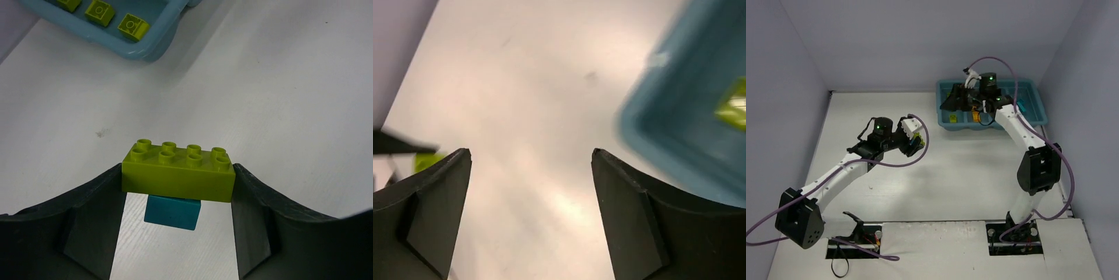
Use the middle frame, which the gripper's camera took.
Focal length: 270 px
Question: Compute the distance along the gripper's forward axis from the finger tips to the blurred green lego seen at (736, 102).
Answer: 10.3 centimetres

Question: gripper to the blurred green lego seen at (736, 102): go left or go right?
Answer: right

